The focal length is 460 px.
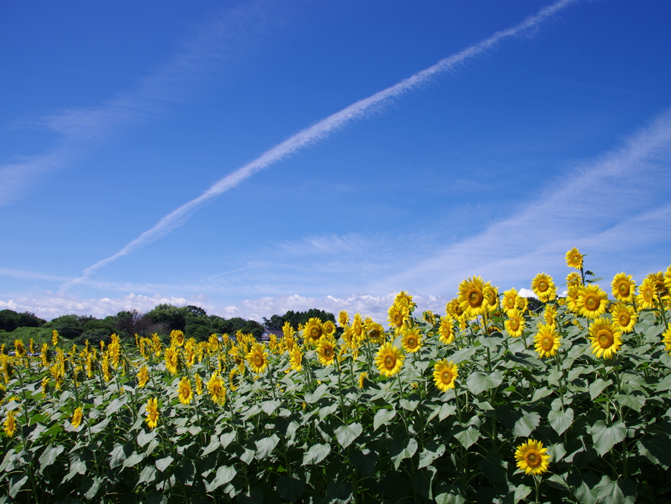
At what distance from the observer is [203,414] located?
15.3 feet

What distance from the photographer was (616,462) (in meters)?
3.24

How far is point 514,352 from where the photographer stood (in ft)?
11.6

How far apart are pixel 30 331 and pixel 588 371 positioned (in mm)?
20635

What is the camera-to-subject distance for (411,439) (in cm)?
340

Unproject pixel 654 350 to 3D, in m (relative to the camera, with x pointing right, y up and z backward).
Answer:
(2.53, -0.78, -3.58)

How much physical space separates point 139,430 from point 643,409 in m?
4.63

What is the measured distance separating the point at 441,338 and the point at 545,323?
87 centimetres

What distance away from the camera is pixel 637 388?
121 inches

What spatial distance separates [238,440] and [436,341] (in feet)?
6.38

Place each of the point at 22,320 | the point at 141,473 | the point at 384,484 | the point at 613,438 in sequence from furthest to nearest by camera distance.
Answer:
the point at 22,320
the point at 141,473
the point at 384,484
the point at 613,438

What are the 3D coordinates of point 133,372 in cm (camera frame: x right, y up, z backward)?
(-286, -171, -666)

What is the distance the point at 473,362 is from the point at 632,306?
5.91ft

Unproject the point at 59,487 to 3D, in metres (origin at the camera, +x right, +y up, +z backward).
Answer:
(-2.93, -2.51, -5.03)

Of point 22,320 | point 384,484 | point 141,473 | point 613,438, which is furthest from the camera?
point 22,320

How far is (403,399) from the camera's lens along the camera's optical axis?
135 inches

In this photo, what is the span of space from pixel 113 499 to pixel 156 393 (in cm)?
113

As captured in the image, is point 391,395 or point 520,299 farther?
point 520,299

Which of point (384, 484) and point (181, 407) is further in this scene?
point (181, 407)

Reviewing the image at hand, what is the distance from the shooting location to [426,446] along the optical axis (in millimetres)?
3372

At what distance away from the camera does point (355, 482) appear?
3.66 metres

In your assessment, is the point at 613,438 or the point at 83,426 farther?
the point at 83,426

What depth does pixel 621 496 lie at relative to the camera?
2971 mm
